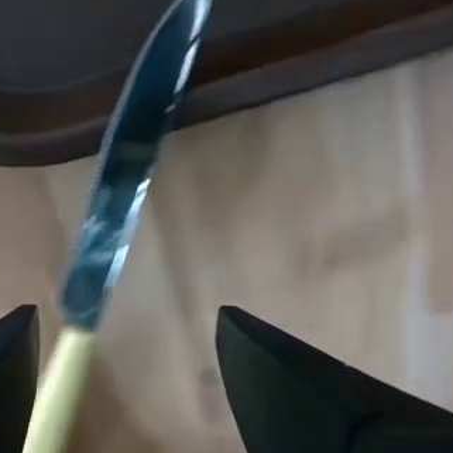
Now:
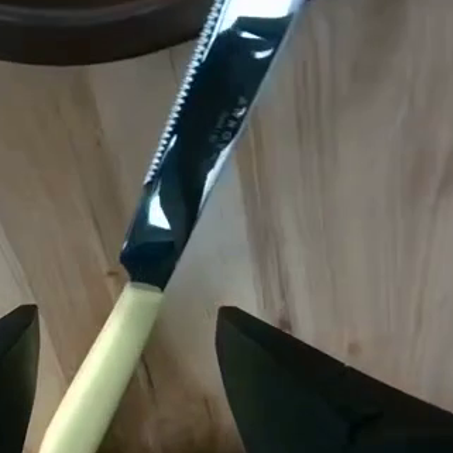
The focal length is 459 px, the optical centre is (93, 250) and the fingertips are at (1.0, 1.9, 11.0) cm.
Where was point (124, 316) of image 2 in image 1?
[65, 351]
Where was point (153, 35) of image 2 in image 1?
[83, 145]
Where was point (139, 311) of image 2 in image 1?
[76, 347]
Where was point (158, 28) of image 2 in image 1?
[86, 141]
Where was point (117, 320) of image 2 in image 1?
[59, 354]
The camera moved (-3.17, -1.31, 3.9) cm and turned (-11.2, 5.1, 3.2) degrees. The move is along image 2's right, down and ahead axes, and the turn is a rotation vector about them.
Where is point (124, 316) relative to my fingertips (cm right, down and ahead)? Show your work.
In image 1: (65, 351)
Lens distortion: small
Without the rotation = (65, 351) rotated by (11.2, -5.1, -3.2) degrees = (28, 263)
Shift in x = 28 - 124 = -96 px
Pixels from centre = 28 - 93 = -65 px
Depth = (focal length * move right - pixels from centre * move ahead) / shift = (459 * (-3.17) - (-65) * 3.9) / (-96) = (-1455.03 - (-253.5)) / (-96) = -1201.53 / (-96) = 12.5 cm
Right of the camera = (x - centre x) * depth / focal length = (124 - 93) * 12.5 / 459 = 0.8 cm
Down from the camera = (y - centre y) * depth / focal length = (316 - 250) * 12.5 / 459 = 1.8 cm
From the fingertips = (right, down, depth) - fingertips = (0.8, 1.8, 12.5) - (1.0, 1.9, 11.0) = (-0.2, -0.1, 1.5) cm
Is that point where the fingertips would close? no
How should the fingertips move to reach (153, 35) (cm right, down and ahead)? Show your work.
In image 1: (83, 145)
Lens distortion: small
Without the rotation = (83, 145) rotated by (11.2, -5.1, -3.2) degrees = (31, 46)
Shift in x = 31 - 153 = -122 px
Pixels from centre = 31 - 93 = -62 px
Depth = (focal length * move right - pixels from centre * move ahead) / shift = (459 * (-3.17) - (-62) * 3.9) / (-122) = (-1455.03 - (-241.8)) / (-122) = -1213.23 / (-122) = 9.9 cm
Right of the camera = (x - centre x) * depth / focal length = (153 - 93) * 9.9 / 459 = 1.3 cm
Down from the camera = (y - centre y) * depth / focal length = (35 - 250) * 9.9 / 459 = -4.6 cm
From the fingertips = (right, down, depth) - fingertips = (1.3, -4.6, 9.9) - (1.0, 1.9, 11.0) = (0.3, -6.5, -1.1) cm
Is that point where the fingertips would close? no
